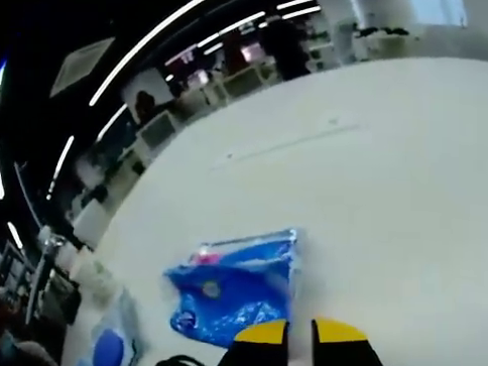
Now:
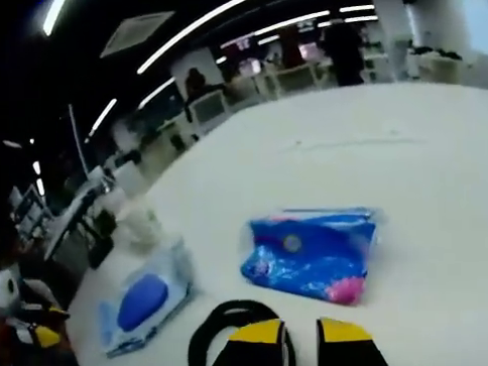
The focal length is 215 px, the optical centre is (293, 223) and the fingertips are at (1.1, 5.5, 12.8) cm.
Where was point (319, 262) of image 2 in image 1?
[241, 308]
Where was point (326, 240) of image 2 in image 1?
[243, 283]
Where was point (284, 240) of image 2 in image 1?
[203, 287]
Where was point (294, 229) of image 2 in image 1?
[211, 273]
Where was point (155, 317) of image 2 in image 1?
out of view
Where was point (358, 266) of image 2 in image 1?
[280, 307]
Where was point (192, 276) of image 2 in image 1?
[138, 329]
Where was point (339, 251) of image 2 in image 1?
[258, 293]
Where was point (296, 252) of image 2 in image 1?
[217, 299]
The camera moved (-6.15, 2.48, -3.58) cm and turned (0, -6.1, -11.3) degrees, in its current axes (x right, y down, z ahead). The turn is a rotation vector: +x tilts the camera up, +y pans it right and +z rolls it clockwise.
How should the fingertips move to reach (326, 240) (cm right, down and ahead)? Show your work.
Match in image 1: (243, 283)
Lens distortion: small
Without the rotation = (243, 283) rotated by (0, 6.1, 11.3) degrees = (256, 273)
Shift in x = 256 - 326 = -70 px
Pixels from centre = 256 - 293 = -37 px
Depth = (focal length * move right - pixels from centre * move ahead) / shift = (215 * (-6.15) - (-37) * (-3.58)) / (-70) = (-1322.25 - 132.46) / (-70) = -1454.71 / (-70) = 20.8 cm
Right of the camera = (x - centre x) * depth / focal length = (326 - 293) * 20.8 / 215 = 3.2 cm
Down from the camera = (y - centre y) * depth / focal length = (240 - 223) * 20.8 / 215 = 1.6 cm
From the fingertips = (right, down, depth) - fingertips = (3.2, 1.6, 20.8) - (1.1, 5.5, 12.8) = (2.1, -3.9, 8.0) cm
Would the fingertips close on that exact spot? no
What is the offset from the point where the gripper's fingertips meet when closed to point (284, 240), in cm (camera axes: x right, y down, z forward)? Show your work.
Match in image 1: (203, 287)
Lens distortion: too large to triangulate
Depth ~ 21.6 cm
Right of the camera = (x - centre x) * depth / focal length = (284 - 293) * 21.6 / 215 = -0.9 cm
Down from the camera = (y - centre y) * depth / focal length = (240 - 223) * 21.6 / 215 = 1.7 cm
From the fingertips = (right, down, depth) - fingertips = (-0.9, 1.7, 21.6) - (1.1, 5.5, 12.8) = (-2.0, -3.8, 8.8) cm
Would the fingertips close on that exact spot? no
